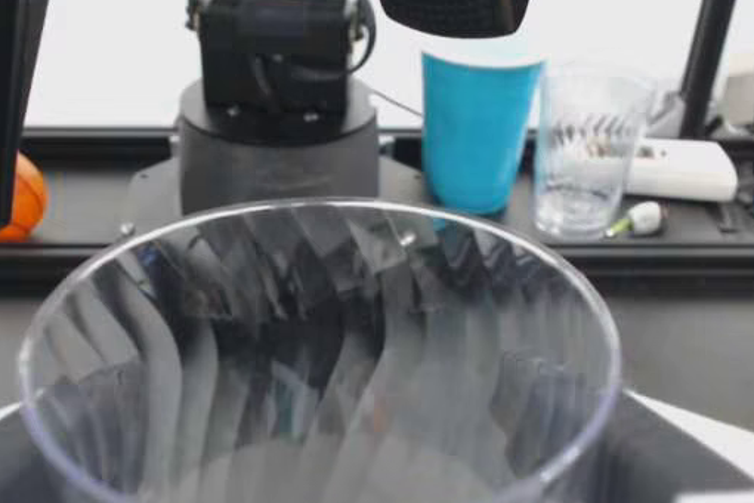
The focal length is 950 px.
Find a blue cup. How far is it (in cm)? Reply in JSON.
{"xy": [478, 99], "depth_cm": 60.2}
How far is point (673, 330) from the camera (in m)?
0.55
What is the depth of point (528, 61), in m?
0.60
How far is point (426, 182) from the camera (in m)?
0.66
